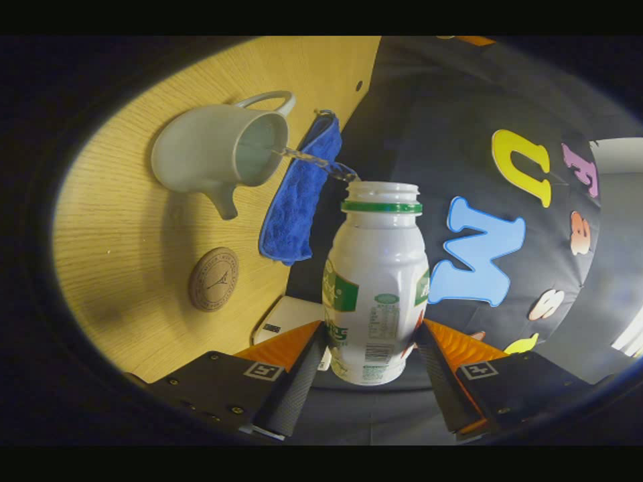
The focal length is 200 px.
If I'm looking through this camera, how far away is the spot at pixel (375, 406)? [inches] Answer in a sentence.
The distance between the lens and the spot at pixel (375, 406) is 18.3in.
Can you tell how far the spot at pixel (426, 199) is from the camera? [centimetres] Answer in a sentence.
From the lens, the spot at pixel (426, 199) is about 45.3cm away.
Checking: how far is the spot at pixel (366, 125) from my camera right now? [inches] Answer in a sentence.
The camera sees the spot at pixel (366, 125) at a depth of 18.3in.
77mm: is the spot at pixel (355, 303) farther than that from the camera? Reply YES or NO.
YES
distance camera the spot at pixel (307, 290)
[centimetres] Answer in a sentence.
Along the camera's viewing axis, the spot at pixel (307, 290) is 52.8cm out.
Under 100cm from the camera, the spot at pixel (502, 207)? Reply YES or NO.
YES
